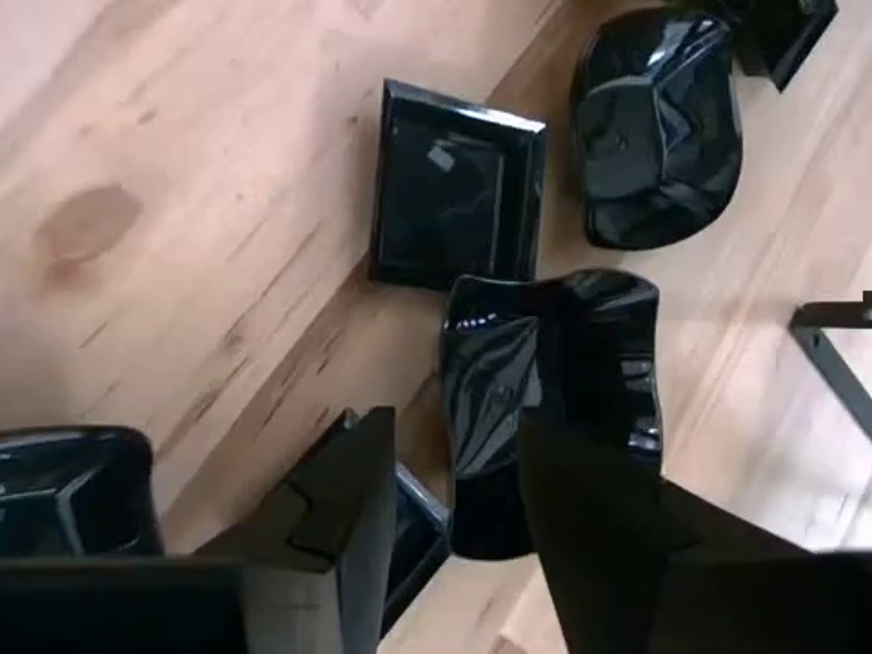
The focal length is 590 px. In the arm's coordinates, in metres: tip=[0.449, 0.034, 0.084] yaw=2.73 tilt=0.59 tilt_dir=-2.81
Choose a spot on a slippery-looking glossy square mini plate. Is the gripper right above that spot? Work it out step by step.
Slippery-looking glossy square mini plate: pixel (460, 151)
Where the gripper would land: (320, 394)
Offset right in the picture ~ 0.044 m
Offset up in the picture ~ 0.080 m
Picture right, in the arm's axes = (cos(yaw), sin(yaw)) = (cos(2.73), sin(2.73)) = (-0.916, 0.400)
Picture up, in the arm's axes = (-sin(yaw), cos(yaw)) = (-0.400, -0.916)
Move = offset right * picture right + offset up * picture up = 0.044 * (-0.916, 0.400) + 0.080 * (-0.400, -0.916) = (-0.072, -0.056) m
Goal = tip + move = (0.449, 0.034) + (-0.072, -0.056) = (0.377, -0.022) m
Distance to move = sqrt((-0.072)**2 + (-0.056)**2) = 0.091 m
Lined up (within 0.02 m)? 0.091 >= 0.02, so no
